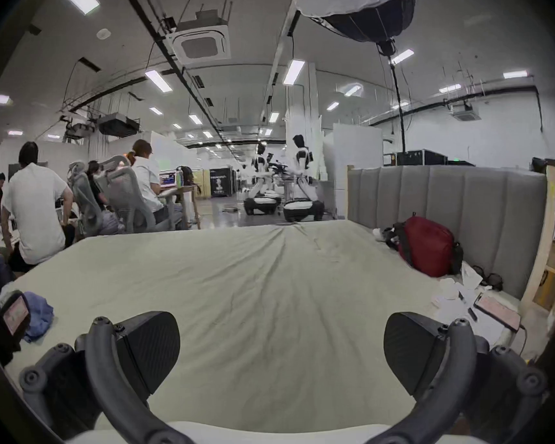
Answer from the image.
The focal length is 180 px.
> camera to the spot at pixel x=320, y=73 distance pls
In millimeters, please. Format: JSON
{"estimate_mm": 5350}
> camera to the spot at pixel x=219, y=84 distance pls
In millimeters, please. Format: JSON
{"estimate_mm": 5763}
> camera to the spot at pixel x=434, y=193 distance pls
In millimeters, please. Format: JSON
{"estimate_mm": 523}
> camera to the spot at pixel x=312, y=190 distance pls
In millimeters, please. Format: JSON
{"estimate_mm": 3182}
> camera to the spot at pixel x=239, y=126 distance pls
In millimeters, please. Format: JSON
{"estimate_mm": 7659}
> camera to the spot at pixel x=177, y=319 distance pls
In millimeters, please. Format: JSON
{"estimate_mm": 332}
